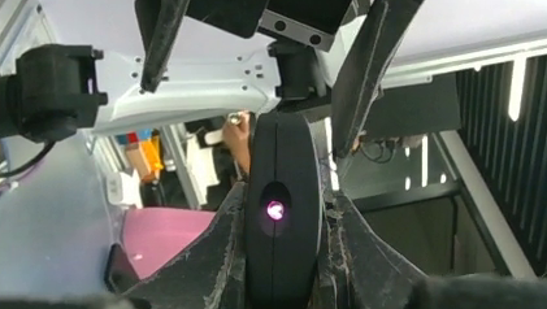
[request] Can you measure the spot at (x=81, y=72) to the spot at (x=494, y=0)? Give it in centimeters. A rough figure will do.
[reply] Roughly 68 centimeters in a straight line.
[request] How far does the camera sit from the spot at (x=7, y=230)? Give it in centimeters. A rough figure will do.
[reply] Roughly 65 centimeters from the viewpoint.
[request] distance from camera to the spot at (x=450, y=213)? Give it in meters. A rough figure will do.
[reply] Roughly 4.62 meters.
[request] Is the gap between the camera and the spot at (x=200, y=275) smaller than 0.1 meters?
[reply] yes
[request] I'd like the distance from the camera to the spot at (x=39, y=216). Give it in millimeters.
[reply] Estimated at 726 millimeters.
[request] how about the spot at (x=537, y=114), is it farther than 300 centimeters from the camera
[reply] yes
